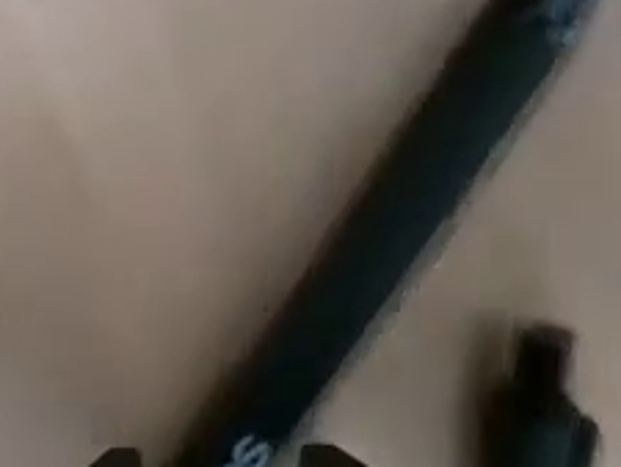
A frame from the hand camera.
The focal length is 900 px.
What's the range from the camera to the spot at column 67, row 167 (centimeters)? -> Depth: 9.4 cm.
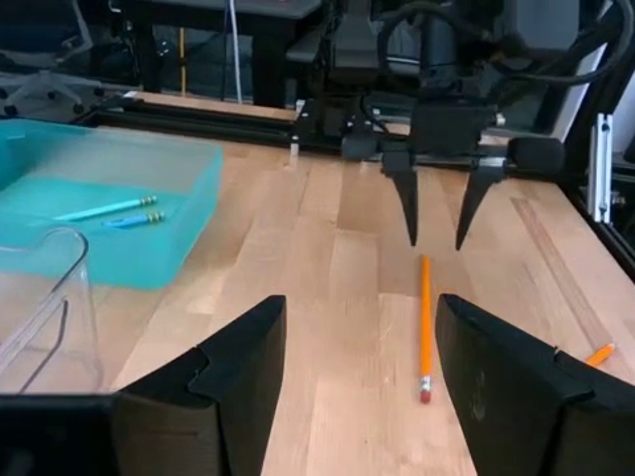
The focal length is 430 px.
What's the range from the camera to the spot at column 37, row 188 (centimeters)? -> Depth: 48.7 cm.
